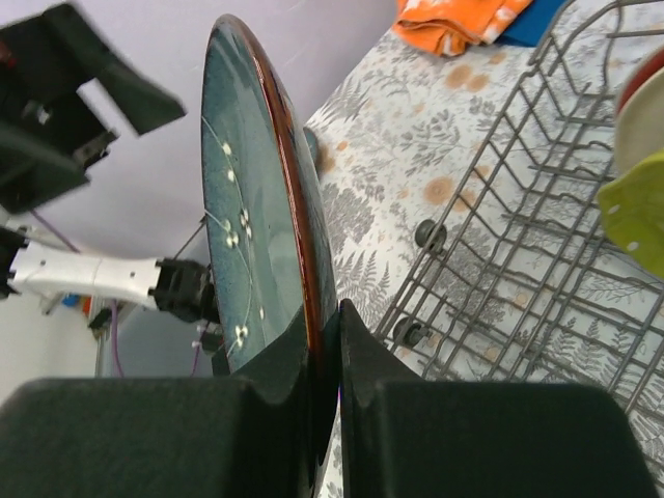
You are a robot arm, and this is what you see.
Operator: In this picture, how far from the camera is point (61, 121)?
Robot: ~30.3 centimetres
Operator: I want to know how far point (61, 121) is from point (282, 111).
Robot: ~27.5 centimetres
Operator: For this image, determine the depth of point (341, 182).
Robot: ~64.9 centimetres
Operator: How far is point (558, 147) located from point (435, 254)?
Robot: ~18.5 centimetres
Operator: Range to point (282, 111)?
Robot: ~11.2 centimetres
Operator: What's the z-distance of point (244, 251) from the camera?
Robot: ~23.4 centimetres
